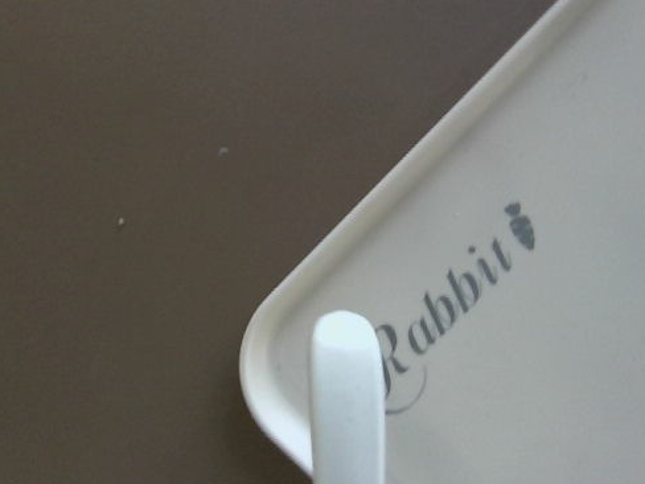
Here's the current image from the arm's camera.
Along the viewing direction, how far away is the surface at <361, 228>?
21.0 centimetres

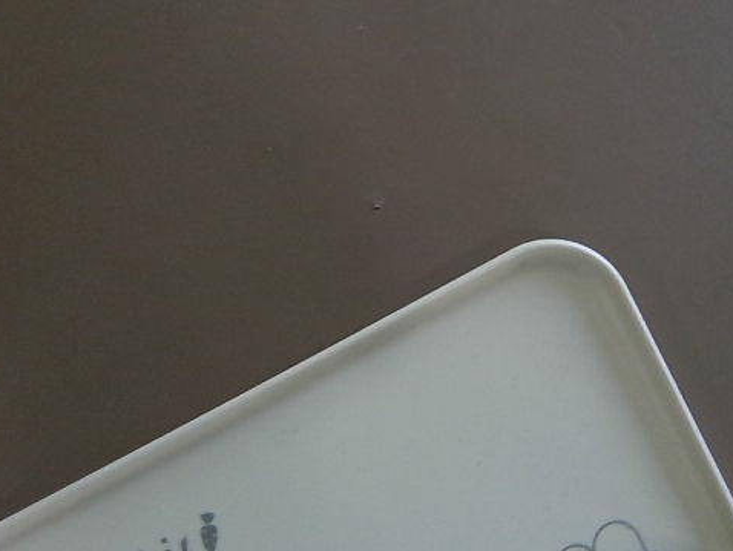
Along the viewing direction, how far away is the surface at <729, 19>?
29.1 centimetres

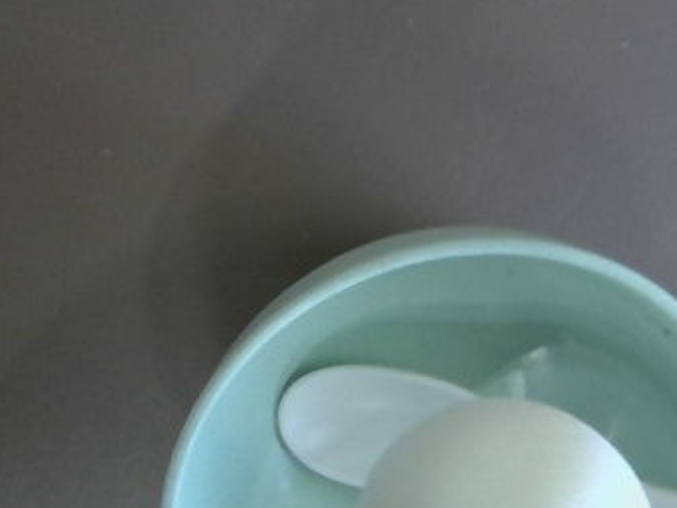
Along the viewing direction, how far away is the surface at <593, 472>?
14.9 centimetres

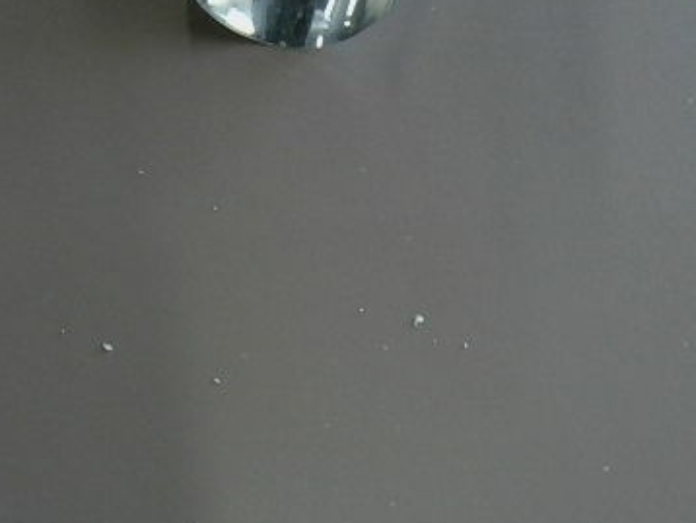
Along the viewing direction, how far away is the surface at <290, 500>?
29.9 centimetres

